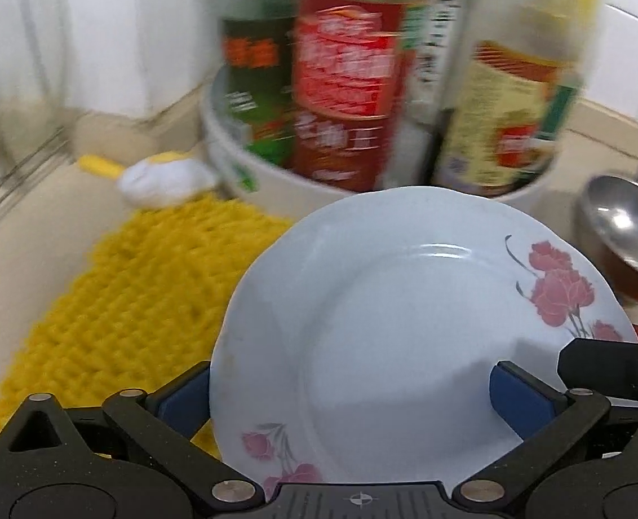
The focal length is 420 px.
Input: Given the white round tray located at (261, 168) and point (519, 27), return the one farther from the camera.
Output: The white round tray located at (261, 168).
Input: Of point (308, 491) and point (26, 371), is the latter farther from the camera? Answer yes or no.
Output: Yes.
Input: What depth does the camera see the yellow chenille mat located at (136, 304) at (cm)? Round it.
Output: Around 22 cm.
Input: How far are the white round tray located at (261, 168) and the yellow chenille mat located at (136, 304) from each other (cm)? Round it.
Output: Around 11 cm.
Input: Tell which is farther away: point (71, 295) or point (288, 296).
Output: Point (71, 295).
Input: How far off is point (617, 240) from whoever took this picture (cm)? Round it.
Output: Around 26 cm.
Input: What distance is point (167, 192) from the camera at (cm)? Round it.
Output: Around 26 cm.
Input: Find the distance between point (71, 295) and point (519, 27). In cm, please. Round it.
Output: Around 29 cm.
